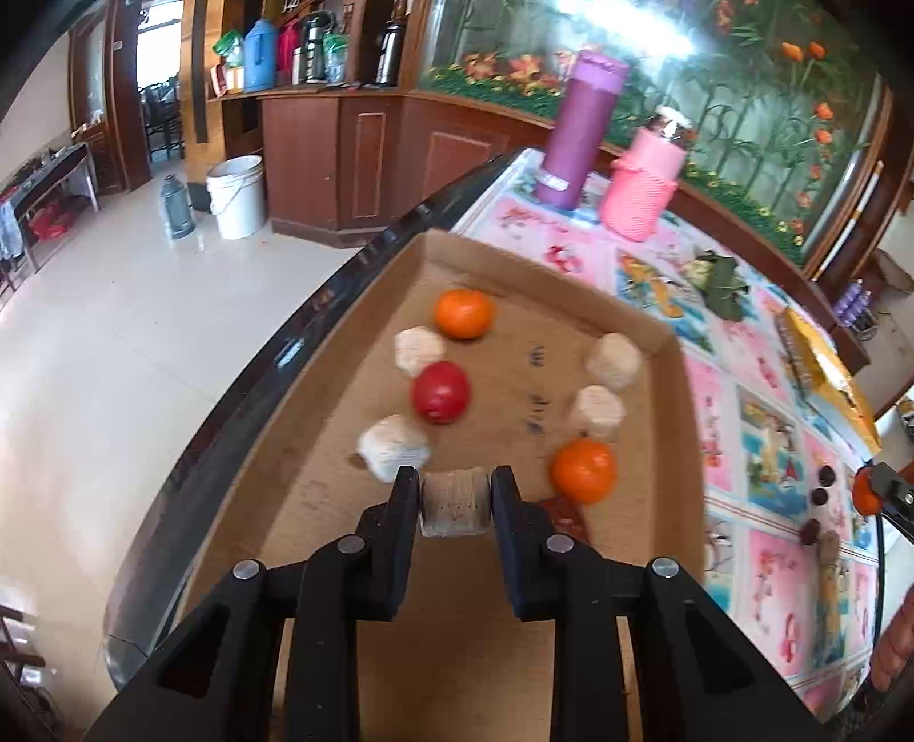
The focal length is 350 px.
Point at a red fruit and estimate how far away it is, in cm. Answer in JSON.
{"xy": [443, 387], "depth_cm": 16.8}
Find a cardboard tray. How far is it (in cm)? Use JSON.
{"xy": [455, 670], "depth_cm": 11.4}
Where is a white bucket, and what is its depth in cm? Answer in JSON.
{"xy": [236, 181], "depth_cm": 117.4}
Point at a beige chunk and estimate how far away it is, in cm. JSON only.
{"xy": [614, 362], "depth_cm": 19.9}
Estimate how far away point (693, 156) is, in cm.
86.0
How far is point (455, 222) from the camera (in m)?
0.306
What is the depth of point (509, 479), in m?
0.111
